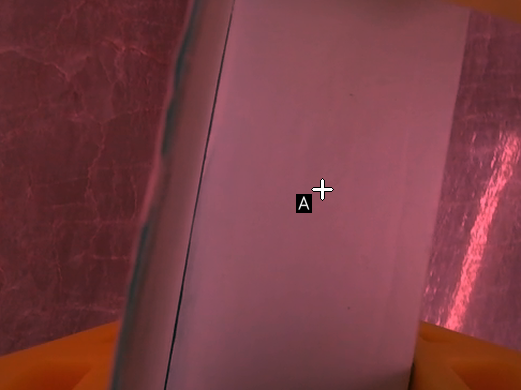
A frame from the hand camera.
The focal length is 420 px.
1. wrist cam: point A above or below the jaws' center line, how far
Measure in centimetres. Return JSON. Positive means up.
{"up_cm": 4.2}
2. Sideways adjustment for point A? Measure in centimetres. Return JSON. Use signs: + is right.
{"right_cm": 0.8}
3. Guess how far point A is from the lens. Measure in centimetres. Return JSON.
{"answer_cm": 6.7}
